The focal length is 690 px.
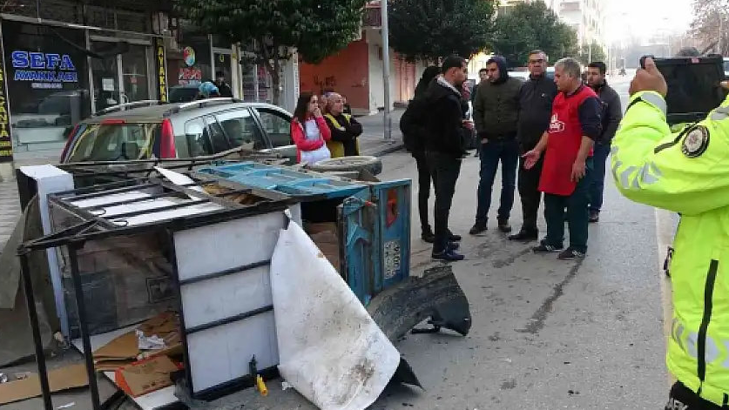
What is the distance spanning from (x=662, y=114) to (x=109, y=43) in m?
14.9

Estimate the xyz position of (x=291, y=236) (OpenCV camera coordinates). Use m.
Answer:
(-0.40, 0.17, 3.76)

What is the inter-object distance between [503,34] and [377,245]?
2898cm

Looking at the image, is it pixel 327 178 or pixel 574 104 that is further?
pixel 574 104

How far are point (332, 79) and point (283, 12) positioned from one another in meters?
14.6

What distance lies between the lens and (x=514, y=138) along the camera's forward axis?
7.37 metres

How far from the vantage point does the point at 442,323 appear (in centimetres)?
450

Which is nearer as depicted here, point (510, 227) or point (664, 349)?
point (664, 349)

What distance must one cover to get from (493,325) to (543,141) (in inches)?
95.8

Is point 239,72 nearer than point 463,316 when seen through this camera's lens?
No

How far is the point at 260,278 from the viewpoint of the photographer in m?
3.82

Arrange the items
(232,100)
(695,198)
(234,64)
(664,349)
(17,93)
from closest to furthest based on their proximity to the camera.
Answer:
(695,198) < (664,349) < (232,100) < (17,93) < (234,64)

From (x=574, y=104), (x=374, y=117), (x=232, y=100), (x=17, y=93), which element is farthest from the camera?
(x=374, y=117)

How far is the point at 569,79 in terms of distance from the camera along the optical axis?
610 cm

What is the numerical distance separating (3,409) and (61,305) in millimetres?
884

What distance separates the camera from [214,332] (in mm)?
3713

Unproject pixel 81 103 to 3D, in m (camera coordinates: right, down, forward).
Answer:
(-5.76, -2.08, 14.15)

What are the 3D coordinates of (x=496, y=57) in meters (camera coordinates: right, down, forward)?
(1.47, -1.65, 7.65)

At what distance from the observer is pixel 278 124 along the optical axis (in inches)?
329

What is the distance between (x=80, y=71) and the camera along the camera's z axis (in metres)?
14.0

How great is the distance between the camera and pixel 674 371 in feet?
5.25

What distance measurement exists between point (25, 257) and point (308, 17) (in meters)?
11.4

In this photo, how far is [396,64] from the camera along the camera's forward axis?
32.9 meters
